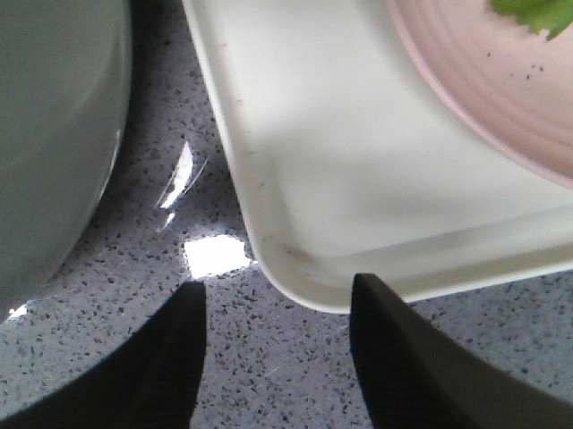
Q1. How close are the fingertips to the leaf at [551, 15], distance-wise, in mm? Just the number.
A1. 121

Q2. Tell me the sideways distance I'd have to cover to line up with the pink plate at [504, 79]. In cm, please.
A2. 8.2 to the right

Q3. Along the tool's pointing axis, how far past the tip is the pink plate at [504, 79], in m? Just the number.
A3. 0.061

